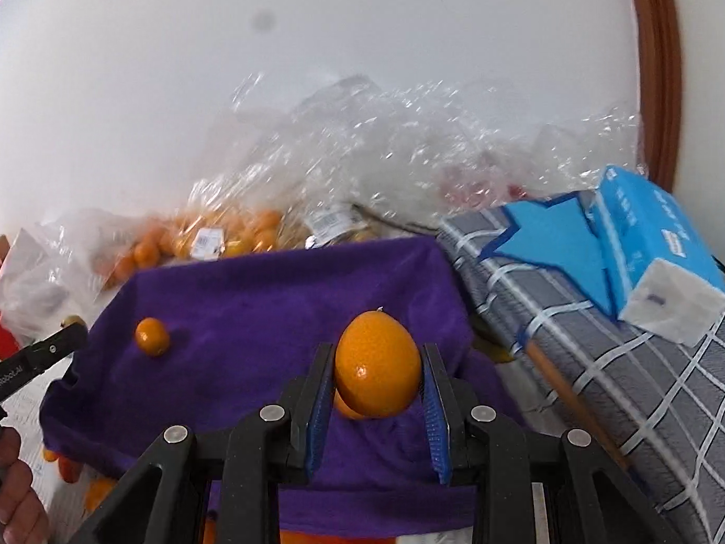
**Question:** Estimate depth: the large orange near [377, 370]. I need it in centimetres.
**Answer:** Approx. 10.1 cm

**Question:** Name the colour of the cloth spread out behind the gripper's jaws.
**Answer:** Purple

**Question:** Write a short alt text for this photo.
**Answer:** Gripper holding an orange fruit above a cloth

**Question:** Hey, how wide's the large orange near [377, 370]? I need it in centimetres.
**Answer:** Approx. 3.0 cm

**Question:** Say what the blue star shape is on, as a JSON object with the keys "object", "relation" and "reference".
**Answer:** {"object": "blue star shape", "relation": "on", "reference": "grey patterned fabric with white lines"}

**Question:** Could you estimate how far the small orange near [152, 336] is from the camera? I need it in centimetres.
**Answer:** Approx. 21.7 cm

